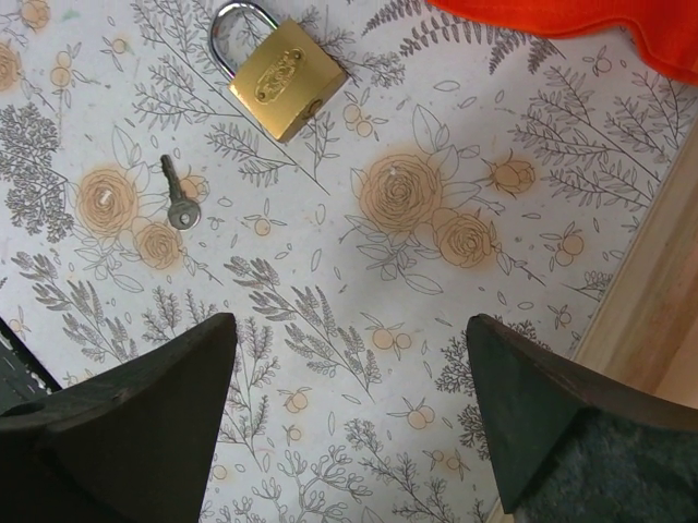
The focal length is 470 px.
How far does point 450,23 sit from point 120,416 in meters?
0.229

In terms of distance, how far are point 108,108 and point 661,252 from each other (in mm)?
291

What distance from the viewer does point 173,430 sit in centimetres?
9.9

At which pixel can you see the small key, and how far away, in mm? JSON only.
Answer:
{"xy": [179, 203], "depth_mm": 267}

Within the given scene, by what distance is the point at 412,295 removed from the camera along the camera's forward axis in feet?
0.812

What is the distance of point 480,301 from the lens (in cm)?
24.1

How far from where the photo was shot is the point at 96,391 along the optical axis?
0.281 feet

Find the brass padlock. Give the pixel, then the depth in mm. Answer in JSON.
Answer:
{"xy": [286, 76], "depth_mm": 233}

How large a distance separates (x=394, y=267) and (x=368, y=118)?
0.078m

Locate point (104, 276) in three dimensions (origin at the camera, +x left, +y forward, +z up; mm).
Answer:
(146, 282, -9)

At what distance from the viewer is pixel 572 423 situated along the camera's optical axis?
7.8cm

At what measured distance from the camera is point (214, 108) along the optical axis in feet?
0.851

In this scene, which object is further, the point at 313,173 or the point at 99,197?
the point at 99,197

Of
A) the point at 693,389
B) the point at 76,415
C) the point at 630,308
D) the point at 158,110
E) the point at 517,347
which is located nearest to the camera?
the point at 76,415

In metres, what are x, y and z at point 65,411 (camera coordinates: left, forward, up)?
(0.044, 0.074, -0.024)

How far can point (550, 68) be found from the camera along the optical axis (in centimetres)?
22.5

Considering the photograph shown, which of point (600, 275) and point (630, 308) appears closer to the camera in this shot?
point (630, 308)

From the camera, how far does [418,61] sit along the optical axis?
23.7 cm

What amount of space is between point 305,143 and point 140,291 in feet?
0.431
